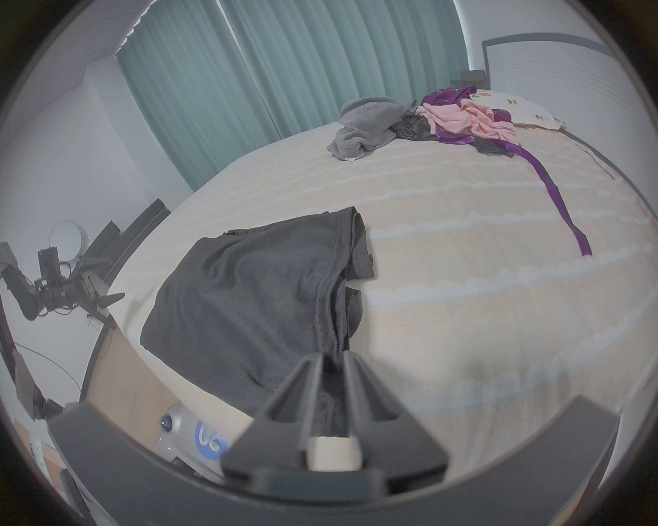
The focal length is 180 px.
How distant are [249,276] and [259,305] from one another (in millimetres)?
35

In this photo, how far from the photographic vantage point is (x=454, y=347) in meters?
0.10

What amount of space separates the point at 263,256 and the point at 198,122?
2.31 meters

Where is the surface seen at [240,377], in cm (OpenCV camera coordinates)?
(-6.5, 8.4, 10.9)

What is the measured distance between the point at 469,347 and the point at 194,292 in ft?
0.84

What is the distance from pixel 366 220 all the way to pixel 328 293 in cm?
11.8

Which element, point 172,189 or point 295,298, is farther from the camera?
point 172,189

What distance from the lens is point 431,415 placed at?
0.07m

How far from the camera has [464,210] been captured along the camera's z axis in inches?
6.59

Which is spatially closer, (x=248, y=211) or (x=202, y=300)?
(x=202, y=300)

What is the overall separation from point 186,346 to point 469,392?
0.23 metres

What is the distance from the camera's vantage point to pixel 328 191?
281mm

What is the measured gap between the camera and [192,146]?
1.54 m

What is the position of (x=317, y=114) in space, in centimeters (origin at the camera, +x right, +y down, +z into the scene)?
(-9.7, -125.6, 122.0)

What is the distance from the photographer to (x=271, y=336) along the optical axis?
0.12 m

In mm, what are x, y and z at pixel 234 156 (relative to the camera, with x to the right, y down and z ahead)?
(-1038, -1179, 1636)

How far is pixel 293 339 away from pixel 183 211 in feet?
2.93

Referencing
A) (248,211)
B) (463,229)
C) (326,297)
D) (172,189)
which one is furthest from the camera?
(172,189)

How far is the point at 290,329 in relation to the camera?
0.12m

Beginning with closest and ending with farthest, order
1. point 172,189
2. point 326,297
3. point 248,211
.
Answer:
point 326,297
point 248,211
point 172,189

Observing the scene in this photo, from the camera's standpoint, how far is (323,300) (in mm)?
123

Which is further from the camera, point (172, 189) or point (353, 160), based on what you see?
point (172, 189)

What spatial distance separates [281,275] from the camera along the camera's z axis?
0.15 m
